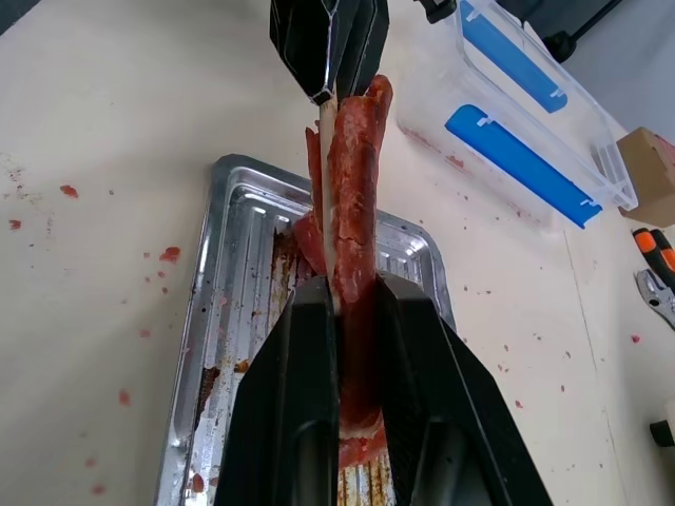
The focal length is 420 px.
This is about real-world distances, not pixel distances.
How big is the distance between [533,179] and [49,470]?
0.32 meters

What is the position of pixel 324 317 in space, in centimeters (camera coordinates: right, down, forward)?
(-0.1, 1.1, 7.2)

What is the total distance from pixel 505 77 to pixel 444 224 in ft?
0.71

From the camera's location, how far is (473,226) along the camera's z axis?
0.32m

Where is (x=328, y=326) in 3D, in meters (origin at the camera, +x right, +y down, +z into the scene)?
(0.000, 0.013, 0.071)

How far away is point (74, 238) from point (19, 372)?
5.0 centimetres

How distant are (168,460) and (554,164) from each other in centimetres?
30.4

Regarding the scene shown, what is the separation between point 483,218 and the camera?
333 mm

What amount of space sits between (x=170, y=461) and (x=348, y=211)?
99mm

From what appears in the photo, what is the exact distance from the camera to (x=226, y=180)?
18.4cm

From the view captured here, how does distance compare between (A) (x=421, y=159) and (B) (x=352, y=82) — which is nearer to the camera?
(B) (x=352, y=82)

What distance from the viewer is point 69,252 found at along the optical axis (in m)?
0.15

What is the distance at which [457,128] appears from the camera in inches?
11.09

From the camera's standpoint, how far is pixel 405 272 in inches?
9.56

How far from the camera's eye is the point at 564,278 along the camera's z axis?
1.205ft

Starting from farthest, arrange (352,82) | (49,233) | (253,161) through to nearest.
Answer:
(253,161) > (49,233) > (352,82)

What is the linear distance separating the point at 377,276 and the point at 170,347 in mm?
100

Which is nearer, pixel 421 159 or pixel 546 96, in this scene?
pixel 421 159

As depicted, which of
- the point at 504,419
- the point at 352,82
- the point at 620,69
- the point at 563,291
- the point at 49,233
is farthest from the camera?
the point at 620,69

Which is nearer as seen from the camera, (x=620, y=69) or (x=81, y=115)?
(x=81, y=115)

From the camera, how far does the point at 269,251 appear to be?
0.19 meters

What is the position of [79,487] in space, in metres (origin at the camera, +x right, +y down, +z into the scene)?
(-0.075, 0.070, 0.123)

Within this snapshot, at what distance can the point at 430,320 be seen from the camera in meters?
0.07
